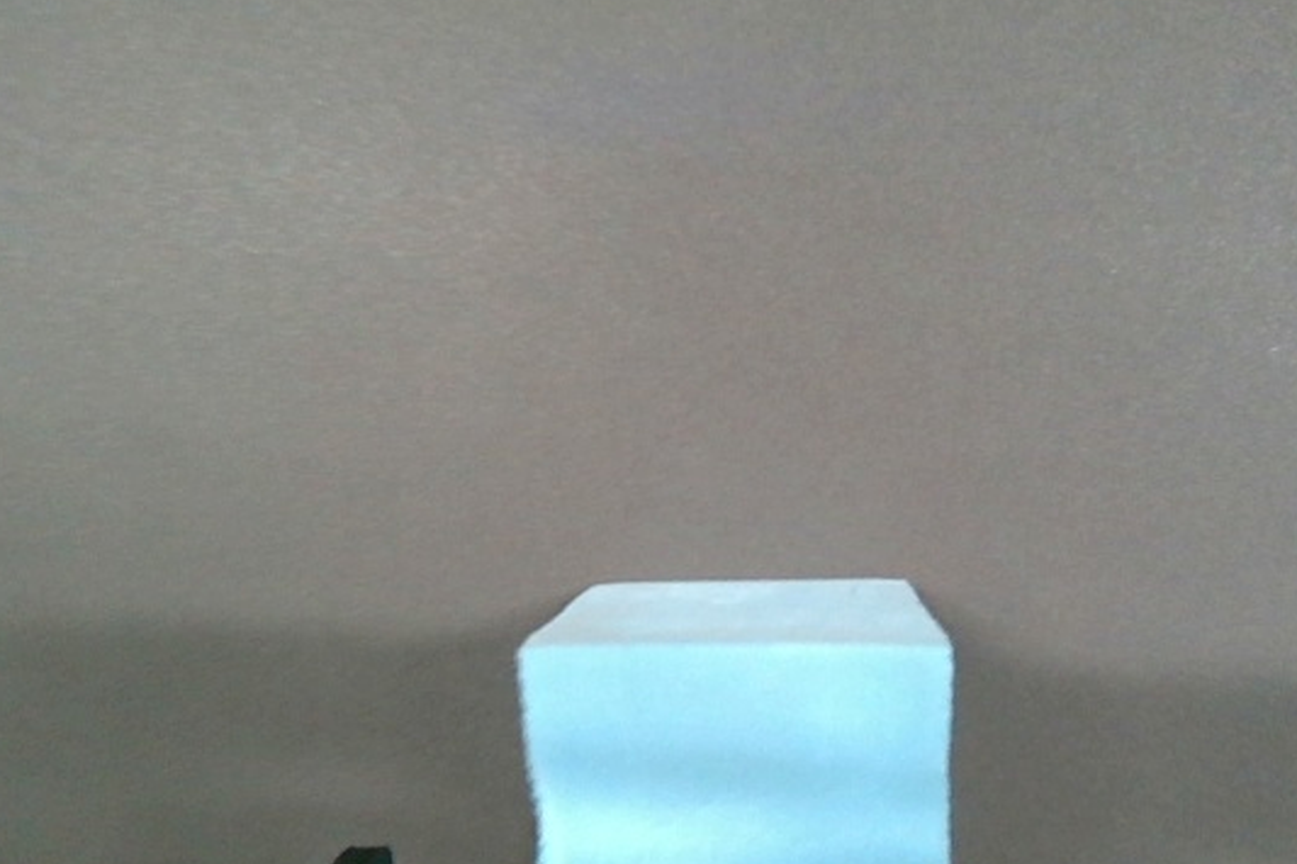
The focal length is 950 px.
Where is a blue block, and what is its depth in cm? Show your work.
Pixel: (738, 741)
Opposite edges: (538, 814), (946, 809)
Apparent span = √((946 − 538)² + (814 − 809)²) = 408 px
Real span ≈ 5.9 cm
Depth = focal length × real span ÷ apparent span = 950 × 5.9 ÷ 408 = 13.7 cm
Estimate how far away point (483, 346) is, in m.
0.186
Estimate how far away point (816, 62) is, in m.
0.178
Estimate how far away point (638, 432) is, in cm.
18.7
